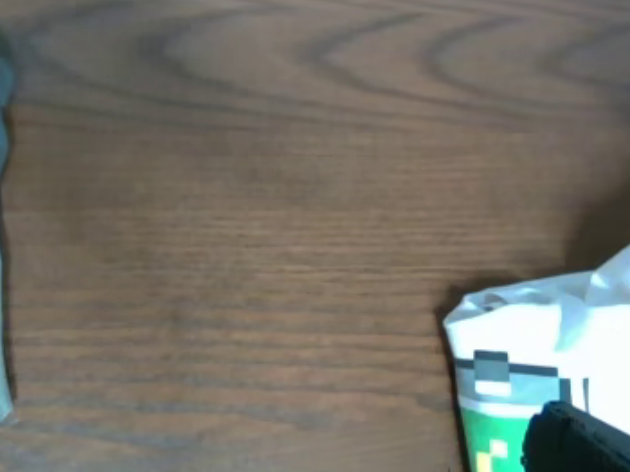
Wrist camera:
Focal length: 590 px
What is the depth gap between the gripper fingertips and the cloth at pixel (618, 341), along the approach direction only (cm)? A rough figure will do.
The forward offset of the cloth at pixel (618, 341) from the gripper's fingertips along the gripper's pointing direction is 21 centimeters.

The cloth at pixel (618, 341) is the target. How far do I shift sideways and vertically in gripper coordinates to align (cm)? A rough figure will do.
The alignment correction needed for the cloth at pixel (618, 341) in the gripper's frame is 21 centimeters right and 14 centimeters down.

